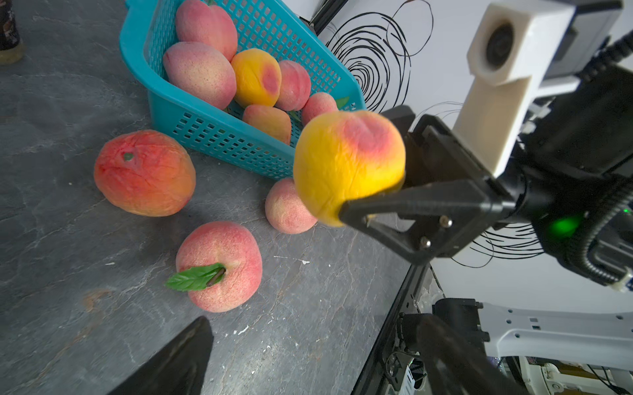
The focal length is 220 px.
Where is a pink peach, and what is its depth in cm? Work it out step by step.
Position in the image: (223, 243)
Edge pixels: (202, 225), (239, 304)
Size in the image = √((239 − 202)² + (304 − 225)²) = 87 px
True size ≈ 7.5 cm
Distance = focal length × true size ÷ size in the image = 220 × 7.5 ÷ 87 = 19.0 cm
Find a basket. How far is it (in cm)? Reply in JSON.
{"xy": [212, 132], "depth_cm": 22.8}
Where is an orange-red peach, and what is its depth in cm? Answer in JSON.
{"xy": [143, 166], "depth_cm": 17.3}
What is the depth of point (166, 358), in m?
0.069
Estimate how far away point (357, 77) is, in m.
0.694
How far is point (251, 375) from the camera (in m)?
0.239
